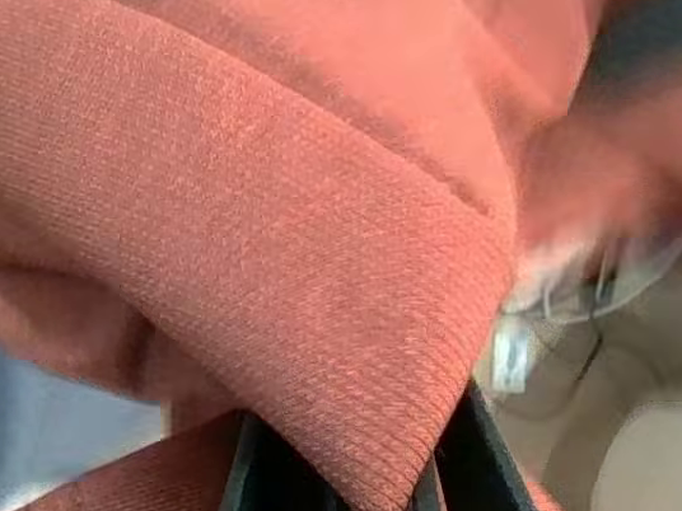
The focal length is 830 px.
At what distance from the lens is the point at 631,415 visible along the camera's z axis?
1.139 m

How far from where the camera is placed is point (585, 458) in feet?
3.667

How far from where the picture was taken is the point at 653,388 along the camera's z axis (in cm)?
123.9

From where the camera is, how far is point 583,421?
117.0 centimetres

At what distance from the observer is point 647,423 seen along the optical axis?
110.1 cm

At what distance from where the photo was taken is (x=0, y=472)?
0.246 meters
